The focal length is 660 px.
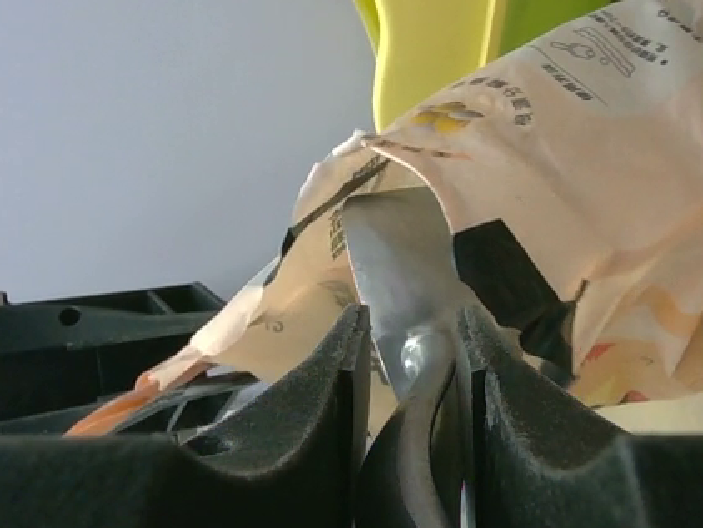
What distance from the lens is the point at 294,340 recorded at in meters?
0.230

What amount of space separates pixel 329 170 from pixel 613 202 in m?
0.081

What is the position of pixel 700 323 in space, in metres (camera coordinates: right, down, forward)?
(0.111, 0.019, 0.198)

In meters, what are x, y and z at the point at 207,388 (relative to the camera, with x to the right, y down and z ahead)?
(-0.058, 0.051, 0.276)

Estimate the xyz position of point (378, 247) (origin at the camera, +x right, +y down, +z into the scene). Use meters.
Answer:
(0.007, -0.004, 0.172)

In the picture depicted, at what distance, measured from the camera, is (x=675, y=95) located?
17.8 centimetres

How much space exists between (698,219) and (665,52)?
0.053m

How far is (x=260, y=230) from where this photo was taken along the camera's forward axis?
2.882 feet

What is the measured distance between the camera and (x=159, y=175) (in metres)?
0.821

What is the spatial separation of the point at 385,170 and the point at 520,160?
3.9 cm

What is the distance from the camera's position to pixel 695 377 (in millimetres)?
212

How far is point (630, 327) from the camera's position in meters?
0.200

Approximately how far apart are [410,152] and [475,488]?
0.098 meters

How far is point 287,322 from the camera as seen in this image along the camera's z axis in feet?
0.749

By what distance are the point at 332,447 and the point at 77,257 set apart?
0.852 meters

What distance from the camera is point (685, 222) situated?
0.172 meters

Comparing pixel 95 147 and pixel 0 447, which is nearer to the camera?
pixel 0 447

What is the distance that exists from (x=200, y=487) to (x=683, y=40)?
7.65 inches

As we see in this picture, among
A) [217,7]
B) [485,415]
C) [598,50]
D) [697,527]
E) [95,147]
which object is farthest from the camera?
[95,147]

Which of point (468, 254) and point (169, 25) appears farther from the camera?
point (169, 25)

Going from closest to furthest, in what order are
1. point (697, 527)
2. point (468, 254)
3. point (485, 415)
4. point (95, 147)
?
point (697, 527) < point (485, 415) < point (468, 254) < point (95, 147)

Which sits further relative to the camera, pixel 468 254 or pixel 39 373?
pixel 39 373

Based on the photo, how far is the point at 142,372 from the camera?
1.045 feet
